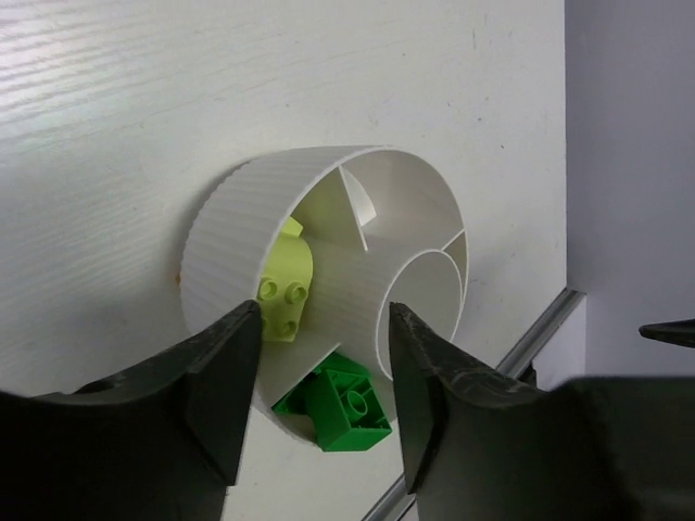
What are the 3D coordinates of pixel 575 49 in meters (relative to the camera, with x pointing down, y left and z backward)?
(-0.272, -0.298, -0.532)

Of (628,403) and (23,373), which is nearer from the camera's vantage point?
(628,403)

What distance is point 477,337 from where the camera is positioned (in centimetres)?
47.9

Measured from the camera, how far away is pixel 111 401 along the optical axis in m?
0.06

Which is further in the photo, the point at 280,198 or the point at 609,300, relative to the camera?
the point at 609,300

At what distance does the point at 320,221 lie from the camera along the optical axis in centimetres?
20.1

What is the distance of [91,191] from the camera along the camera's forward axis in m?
0.20

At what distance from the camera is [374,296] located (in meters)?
0.17

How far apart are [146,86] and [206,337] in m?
0.15

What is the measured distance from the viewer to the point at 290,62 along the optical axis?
0.25 meters

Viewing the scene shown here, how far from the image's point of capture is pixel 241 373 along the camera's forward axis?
117 millimetres

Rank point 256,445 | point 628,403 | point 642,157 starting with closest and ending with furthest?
point 628,403
point 256,445
point 642,157

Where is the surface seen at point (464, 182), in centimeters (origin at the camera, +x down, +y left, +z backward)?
(-7.7, -11.8, -40.3)

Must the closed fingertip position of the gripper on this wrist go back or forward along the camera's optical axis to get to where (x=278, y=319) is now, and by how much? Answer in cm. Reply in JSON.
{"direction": "forward", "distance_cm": 3.4}

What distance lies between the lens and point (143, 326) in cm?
22.6

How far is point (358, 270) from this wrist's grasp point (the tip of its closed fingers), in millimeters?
41

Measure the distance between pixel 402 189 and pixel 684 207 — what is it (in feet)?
1.63

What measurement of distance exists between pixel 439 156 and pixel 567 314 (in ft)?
1.40

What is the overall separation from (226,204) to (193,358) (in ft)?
0.38

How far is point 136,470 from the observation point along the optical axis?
0.06 metres

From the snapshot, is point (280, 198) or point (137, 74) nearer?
point (280, 198)

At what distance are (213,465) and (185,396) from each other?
1.02 inches

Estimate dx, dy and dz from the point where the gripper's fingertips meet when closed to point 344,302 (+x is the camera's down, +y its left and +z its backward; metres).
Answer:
(0.000, -0.008, -0.036)

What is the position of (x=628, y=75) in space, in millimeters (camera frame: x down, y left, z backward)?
(-229, -349, -510)

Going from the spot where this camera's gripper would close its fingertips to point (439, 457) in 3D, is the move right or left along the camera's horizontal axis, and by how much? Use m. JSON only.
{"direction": "right", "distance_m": 0.022}

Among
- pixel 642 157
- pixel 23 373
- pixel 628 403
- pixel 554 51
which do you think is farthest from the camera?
pixel 642 157

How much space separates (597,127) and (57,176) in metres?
0.61
